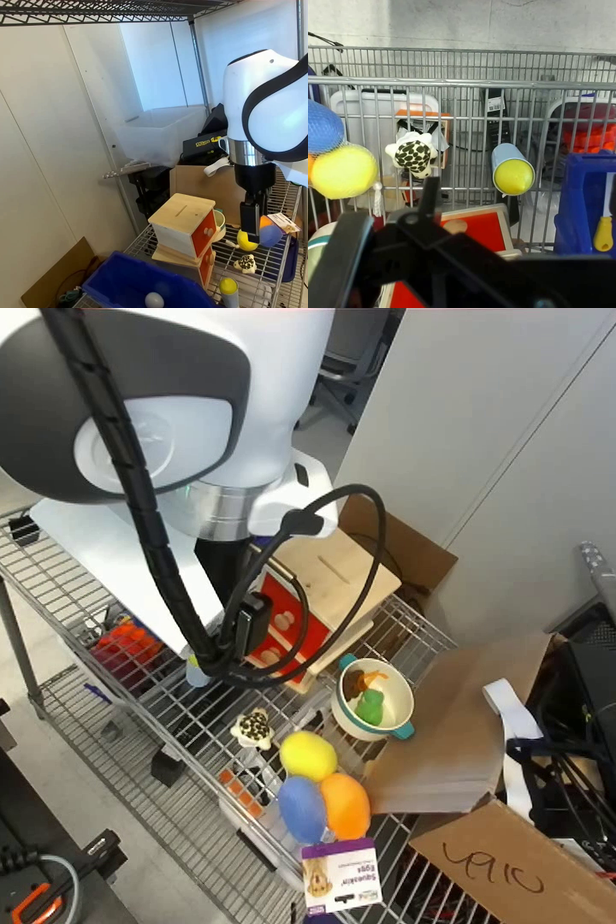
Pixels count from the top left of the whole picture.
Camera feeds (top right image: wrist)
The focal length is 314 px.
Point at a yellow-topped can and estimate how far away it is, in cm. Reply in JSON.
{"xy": [513, 171], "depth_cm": 35.8}
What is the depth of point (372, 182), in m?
0.395
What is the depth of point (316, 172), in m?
0.375
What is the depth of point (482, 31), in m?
1.034
